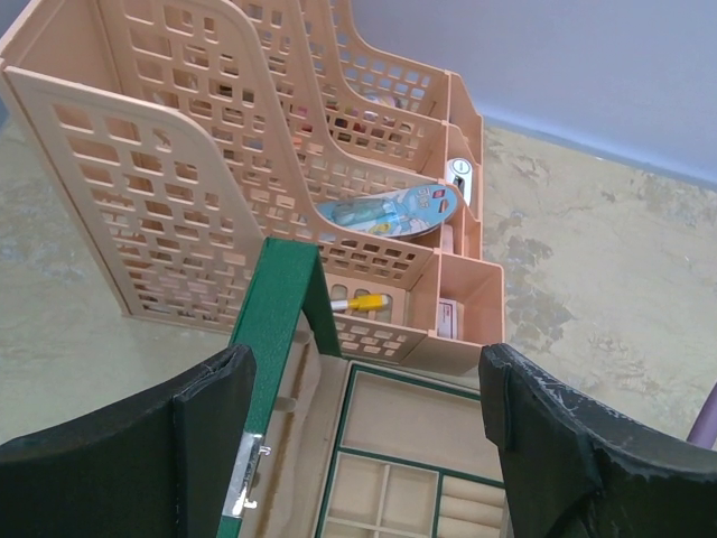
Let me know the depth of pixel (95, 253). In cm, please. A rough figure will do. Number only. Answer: 33
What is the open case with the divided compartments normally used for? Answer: It is normally used for storing and organising small items such as jewellery.
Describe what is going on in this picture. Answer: The two dark jaws of a gripper reach in from the bottom corners over an open case with a pale, divided interior. Behind it, peach-coloured plastic organisers with perforated sides hold a few small items, including a blue packet. They all sit on a worn, pale surface in front of a plain bluish wall.
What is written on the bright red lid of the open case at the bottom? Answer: The lid of that case is green rather than red, and no writing can be made out on it.
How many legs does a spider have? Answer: A spider has eight legs.
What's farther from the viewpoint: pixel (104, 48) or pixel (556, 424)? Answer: pixel (104, 48)
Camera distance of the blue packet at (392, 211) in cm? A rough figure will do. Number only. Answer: 46
